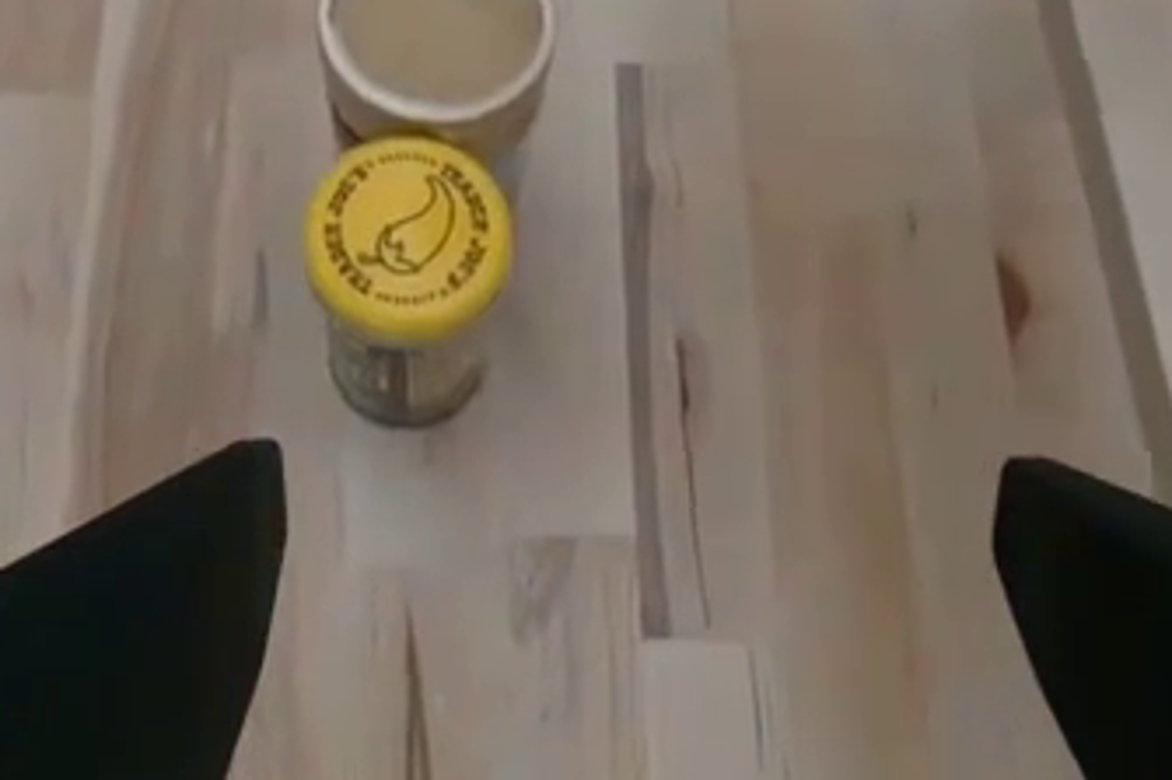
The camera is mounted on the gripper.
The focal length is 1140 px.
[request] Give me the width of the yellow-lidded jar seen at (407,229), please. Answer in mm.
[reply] The yellow-lidded jar seen at (407,229): about 43 mm.
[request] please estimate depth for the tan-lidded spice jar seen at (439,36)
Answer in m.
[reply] About 0.28 m from the camera.
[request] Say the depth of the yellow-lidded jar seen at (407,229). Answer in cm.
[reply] It's roughly 26 cm from the lens.
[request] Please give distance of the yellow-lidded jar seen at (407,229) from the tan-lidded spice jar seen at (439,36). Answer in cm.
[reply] roughly 5 cm
